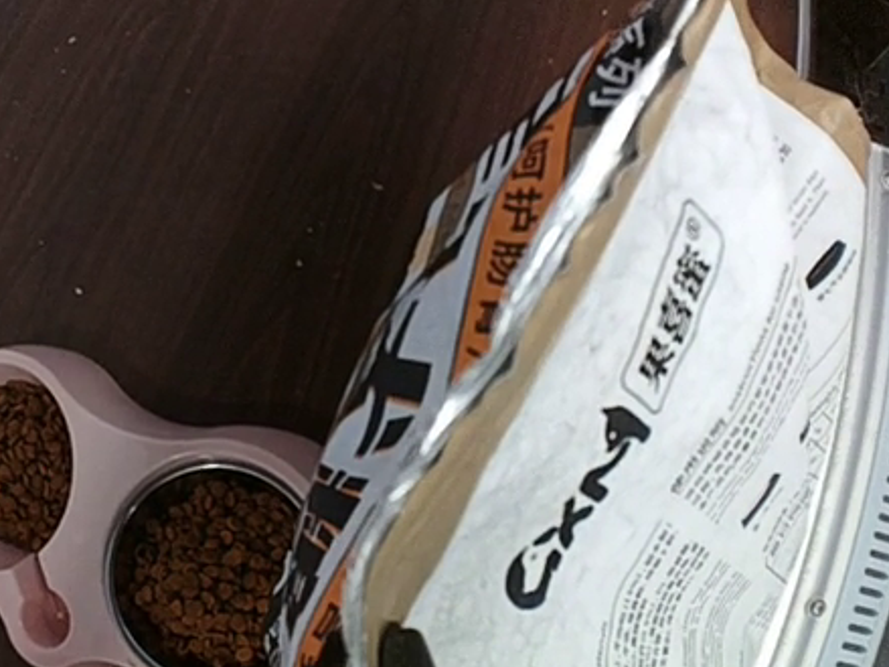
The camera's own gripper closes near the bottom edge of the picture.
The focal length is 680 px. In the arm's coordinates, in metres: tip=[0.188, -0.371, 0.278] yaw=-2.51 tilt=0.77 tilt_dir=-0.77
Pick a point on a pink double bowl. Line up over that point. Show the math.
Pink double bowl: pixel (51, 597)
Spot straight below the gripper: (372, 662)
Gap right in the image ≈ -0.218 m
Gap up in the image ≈ -0.027 m (measured in the arm's xy plane; from this camera angle, the point appears above the landing spot)
Image right, in the arm's axes = (cos(yaw), sin(yaw)) = (cos(-2.51), sin(-2.51)) = (-0.807, -0.590)
Image up, in the arm's axes = (-sin(yaw), cos(yaw)) = (0.590, -0.807)
Move = gap right × image right + gap up × image up = -0.218 × (-0.807, -0.590) + (-0.027) × (0.590, -0.807) = (0.160, 0.150) m
New position = tip + move = (0.188, -0.371) + (0.160, 0.150) = (0.348, -0.221) m
Distance to move = √(0.160² + 0.150²) = 0.219 m
Lined up to begin with (within 0.02 m)? 0.219 ≥ 0.02, so no
